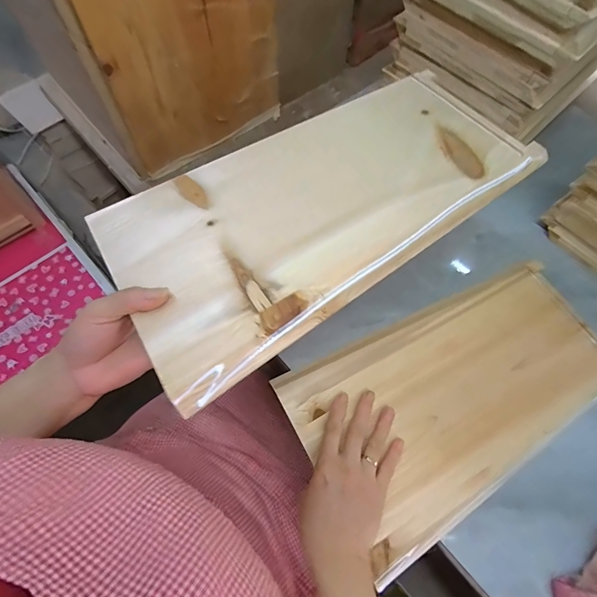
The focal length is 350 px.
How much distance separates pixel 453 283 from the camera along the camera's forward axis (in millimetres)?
526

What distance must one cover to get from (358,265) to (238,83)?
443 mm

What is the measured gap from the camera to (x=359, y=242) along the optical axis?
13.35 inches

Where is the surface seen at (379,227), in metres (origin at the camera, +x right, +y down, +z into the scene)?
(0.079, -0.069, 0.344)

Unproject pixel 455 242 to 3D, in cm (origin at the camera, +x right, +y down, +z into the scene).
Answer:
(24.0, -8.6, 54.3)

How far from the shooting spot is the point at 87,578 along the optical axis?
0.18 meters

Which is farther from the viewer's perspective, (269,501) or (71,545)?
(269,501)

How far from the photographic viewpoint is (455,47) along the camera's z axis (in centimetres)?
50.5

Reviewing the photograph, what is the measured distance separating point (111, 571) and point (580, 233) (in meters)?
0.68

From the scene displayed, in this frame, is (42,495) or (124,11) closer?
(42,495)

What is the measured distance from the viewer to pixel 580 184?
1.661ft

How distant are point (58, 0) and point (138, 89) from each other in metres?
0.13

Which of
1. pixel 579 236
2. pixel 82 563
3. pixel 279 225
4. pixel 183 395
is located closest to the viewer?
pixel 82 563

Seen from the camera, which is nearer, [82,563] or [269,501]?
[82,563]

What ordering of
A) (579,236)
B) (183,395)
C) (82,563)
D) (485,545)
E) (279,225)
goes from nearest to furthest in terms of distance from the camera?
(82,563) < (183,395) < (279,225) < (485,545) < (579,236)

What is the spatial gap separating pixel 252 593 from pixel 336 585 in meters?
0.15

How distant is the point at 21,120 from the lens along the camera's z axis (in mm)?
1031

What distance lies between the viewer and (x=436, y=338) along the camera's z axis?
0.49 metres

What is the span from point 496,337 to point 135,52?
0.61 metres

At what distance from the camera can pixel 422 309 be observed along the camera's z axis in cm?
51.6

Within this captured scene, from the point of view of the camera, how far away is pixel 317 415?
43.9 centimetres

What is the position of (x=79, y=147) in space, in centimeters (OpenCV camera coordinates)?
(-56.6, -38.9, 91.6)
